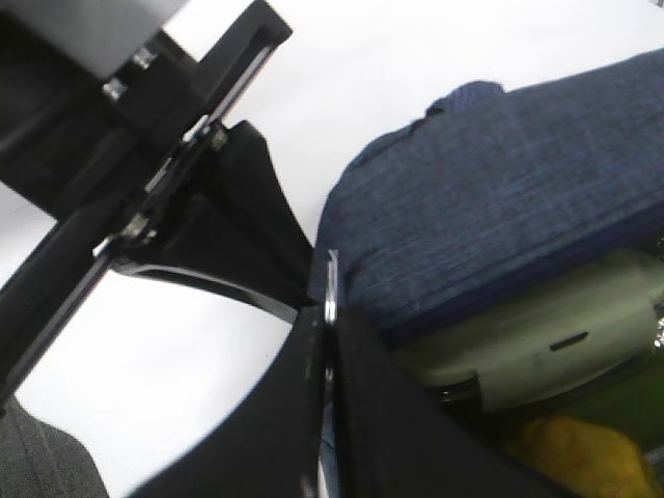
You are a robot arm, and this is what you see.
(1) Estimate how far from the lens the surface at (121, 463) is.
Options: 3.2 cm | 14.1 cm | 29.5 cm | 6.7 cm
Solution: 29.5 cm
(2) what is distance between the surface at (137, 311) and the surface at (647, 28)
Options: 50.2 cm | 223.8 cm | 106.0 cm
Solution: 50.2 cm
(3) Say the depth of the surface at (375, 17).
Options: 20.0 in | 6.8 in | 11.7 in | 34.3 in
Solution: 20.0 in
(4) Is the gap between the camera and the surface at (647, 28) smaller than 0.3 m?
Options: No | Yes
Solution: No
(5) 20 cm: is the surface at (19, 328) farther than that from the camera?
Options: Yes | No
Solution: No
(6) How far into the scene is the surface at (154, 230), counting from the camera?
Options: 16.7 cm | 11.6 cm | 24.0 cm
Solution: 16.7 cm
